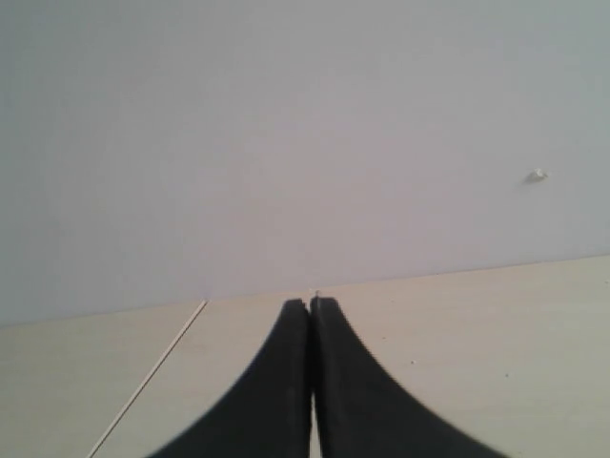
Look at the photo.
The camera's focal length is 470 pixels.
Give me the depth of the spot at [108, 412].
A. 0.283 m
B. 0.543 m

B

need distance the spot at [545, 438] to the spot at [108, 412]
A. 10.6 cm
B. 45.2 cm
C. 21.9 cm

B

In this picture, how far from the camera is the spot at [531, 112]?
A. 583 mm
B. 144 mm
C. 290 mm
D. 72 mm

A

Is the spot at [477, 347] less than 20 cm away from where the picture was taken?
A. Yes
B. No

B

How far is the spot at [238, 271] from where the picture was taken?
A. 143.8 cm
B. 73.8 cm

B

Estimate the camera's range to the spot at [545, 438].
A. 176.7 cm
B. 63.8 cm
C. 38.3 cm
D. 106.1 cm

C

